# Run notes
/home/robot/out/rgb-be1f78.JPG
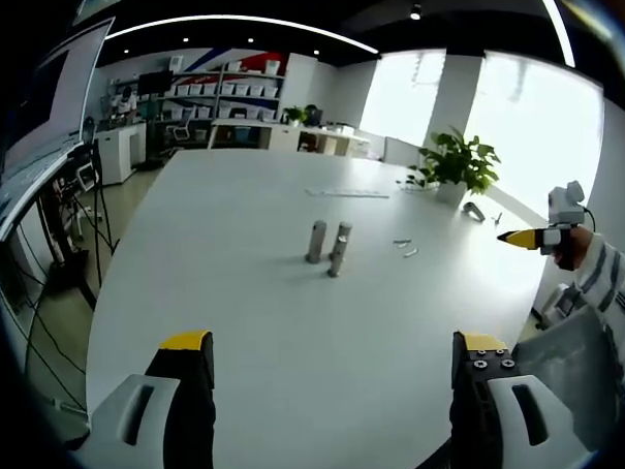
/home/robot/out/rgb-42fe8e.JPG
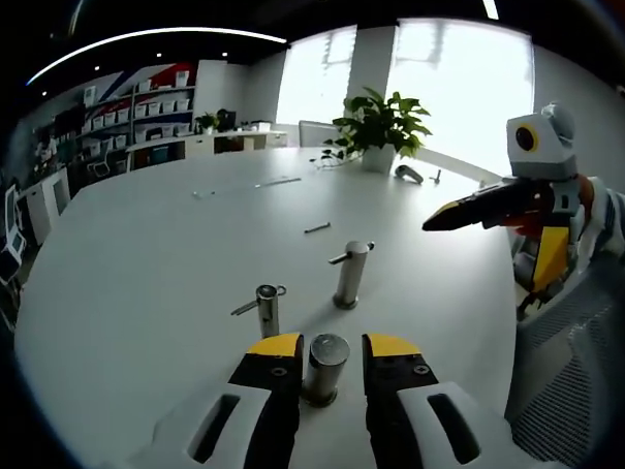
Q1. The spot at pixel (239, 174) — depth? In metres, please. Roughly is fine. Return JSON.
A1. {"answer_m": 0.61}

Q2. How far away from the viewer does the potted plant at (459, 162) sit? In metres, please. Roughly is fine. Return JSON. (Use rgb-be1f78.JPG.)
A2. {"answer_m": 0.77}

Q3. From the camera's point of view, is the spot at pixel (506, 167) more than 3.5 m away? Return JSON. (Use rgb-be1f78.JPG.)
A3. {"answer": false}

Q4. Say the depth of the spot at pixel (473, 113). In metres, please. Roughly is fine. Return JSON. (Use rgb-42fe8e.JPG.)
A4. {"answer_m": 1.57}

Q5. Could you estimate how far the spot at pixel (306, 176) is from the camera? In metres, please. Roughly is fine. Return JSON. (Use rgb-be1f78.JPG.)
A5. {"answer_m": 0.72}

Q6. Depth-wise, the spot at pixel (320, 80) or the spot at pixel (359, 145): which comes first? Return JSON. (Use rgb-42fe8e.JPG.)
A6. {"answer": "spot at pixel (359, 145)"}

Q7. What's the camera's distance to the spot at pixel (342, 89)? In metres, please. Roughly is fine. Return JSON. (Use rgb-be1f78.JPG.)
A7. {"answer_m": 4.39}

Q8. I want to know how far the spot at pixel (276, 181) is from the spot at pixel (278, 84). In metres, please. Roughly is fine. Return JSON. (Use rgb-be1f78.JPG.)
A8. {"answer_m": 4.82}

